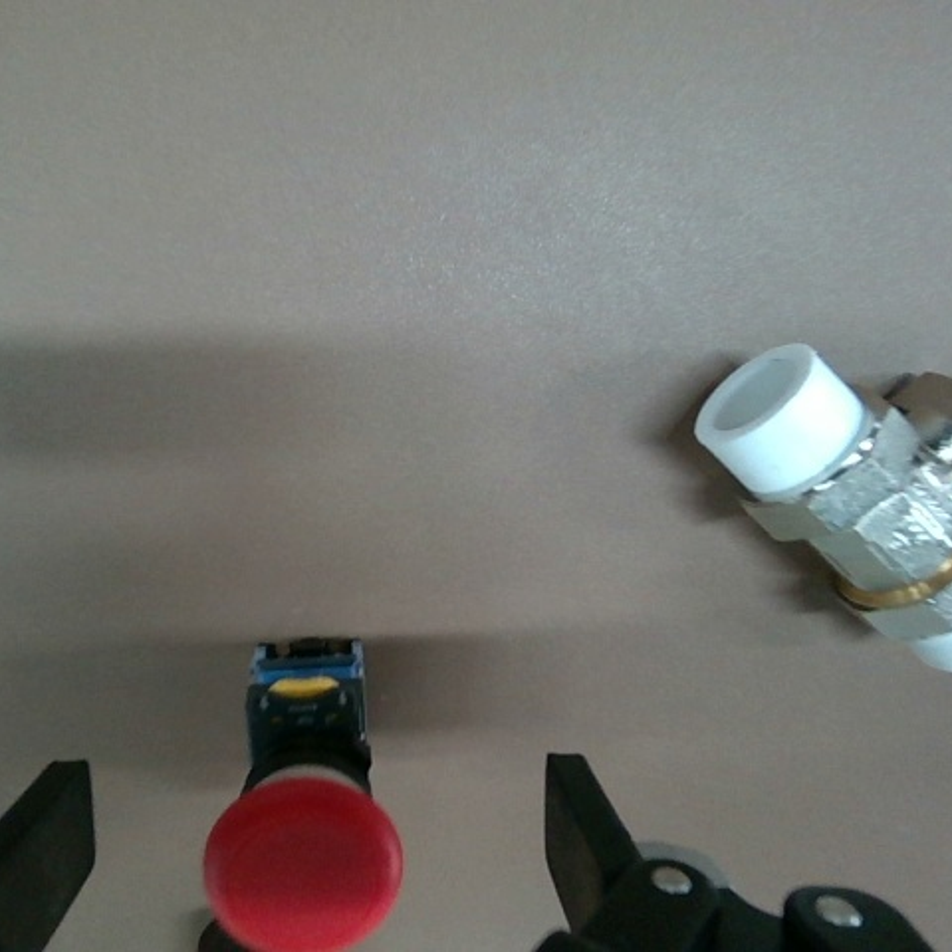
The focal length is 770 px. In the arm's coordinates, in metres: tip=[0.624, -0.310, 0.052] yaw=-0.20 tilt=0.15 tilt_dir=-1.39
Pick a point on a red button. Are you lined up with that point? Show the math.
Red button: at (306, 861)
Where the gripper would land: (322, 775)
Offset right in the image ~ -0.004 m
Offset up in the image ~ -0.008 m
Image right, in the arm's axes = (cos(yaw), sin(yaw)) = (cos(-0.20), sin(-0.20)) = (0.980, -0.199)
Image up, in the arm's axes = (-sin(yaw), cos(yaw)) = (0.199, 0.980)
Move = offset right * image right + offset up * image up = -0.004 * (0.980, -0.199) + (-0.008) * (0.199, 0.980) = (-0.006, -0.007) m
Target = tip + move = (0.624, -0.310) + (-0.006, -0.007) = (0.618, -0.317) m
Distance to move = sqrt((-0.006)**2 + (-0.007)**2) = 0.009 m
Lined up (within 0.02 m)? 0.009 < 0.02, so yes
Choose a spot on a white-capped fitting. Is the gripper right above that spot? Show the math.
White-capped fitting: at (782, 421)
Where the gripper would land: (322, 775)
Offset right in the image ~ 0.116 m
Offset up in the image ~ 0.067 m
Image right, in the arm's axes = (cos(yaw), sin(yaw)) = (cos(-0.20), sin(-0.20)) = (0.980, -0.199)
Image up, in the arm's axes = (-sin(yaw), cos(yaw)) = (0.199, 0.980)
Move = offset right * image right + offset up * image up = 0.116 * (0.980, -0.199) + 0.067 * (0.199, 0.980) = (0.127, 0.043) m
Target = tip + move = (0.624, -0.310) + (0.127, 0.043) = (0.751, -0.267) m
Distance to move = sqrt(0.127**2 + 0.043**2) = 0.134 m
Lined up (within 0.02 m)? 0.134 >= 0.02, so no
